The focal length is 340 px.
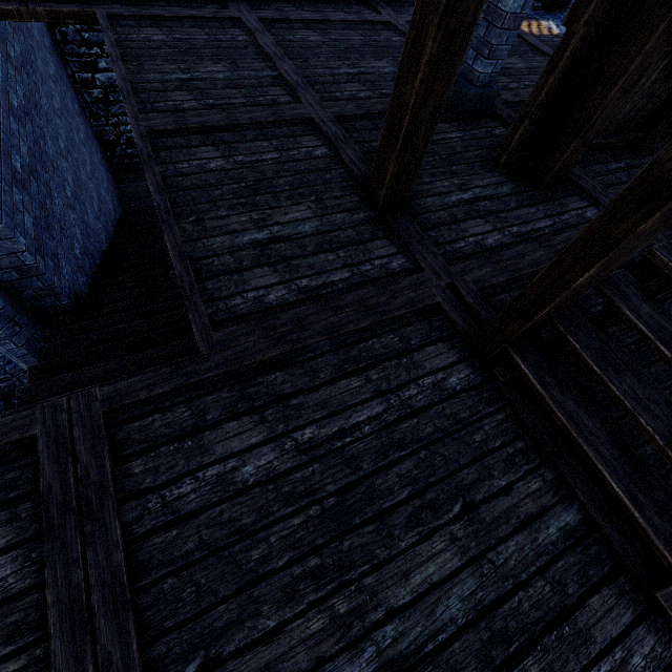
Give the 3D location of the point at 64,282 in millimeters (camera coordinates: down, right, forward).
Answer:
(-704, -3604, 4461)

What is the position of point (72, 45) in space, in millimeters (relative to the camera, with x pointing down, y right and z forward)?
(-8654, -7840, 10016)

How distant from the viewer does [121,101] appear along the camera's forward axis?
1158 cm

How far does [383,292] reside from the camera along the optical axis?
2.94 meters

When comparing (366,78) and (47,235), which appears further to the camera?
(366,78)

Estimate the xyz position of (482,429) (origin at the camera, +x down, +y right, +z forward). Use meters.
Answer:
(0.69, 1.07, 2.45)

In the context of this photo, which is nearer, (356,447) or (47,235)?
(356,447)

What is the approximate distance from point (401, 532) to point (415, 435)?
0.61 m

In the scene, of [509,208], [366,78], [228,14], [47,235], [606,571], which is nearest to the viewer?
[606,571]

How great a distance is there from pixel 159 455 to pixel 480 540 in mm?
2038

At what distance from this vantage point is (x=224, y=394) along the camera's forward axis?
2.30 m

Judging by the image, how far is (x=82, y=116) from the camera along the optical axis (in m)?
10.4

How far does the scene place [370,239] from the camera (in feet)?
10.9

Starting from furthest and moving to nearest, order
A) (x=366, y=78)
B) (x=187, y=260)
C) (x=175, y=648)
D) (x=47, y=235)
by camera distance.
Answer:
(x=366, y=78), (x=47, y=235), (x=187, y=260), (x=175, y=648)

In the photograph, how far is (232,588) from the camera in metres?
1.77

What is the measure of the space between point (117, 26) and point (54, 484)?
6139 mm

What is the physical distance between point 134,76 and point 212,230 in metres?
2.88

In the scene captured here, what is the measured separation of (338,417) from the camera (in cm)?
233

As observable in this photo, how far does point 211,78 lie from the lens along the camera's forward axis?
14.5 ft

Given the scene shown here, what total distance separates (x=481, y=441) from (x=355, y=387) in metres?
0.97

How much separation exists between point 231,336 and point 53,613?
1691 millimetres

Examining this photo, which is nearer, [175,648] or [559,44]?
[175,648]

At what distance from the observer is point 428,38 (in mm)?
2250
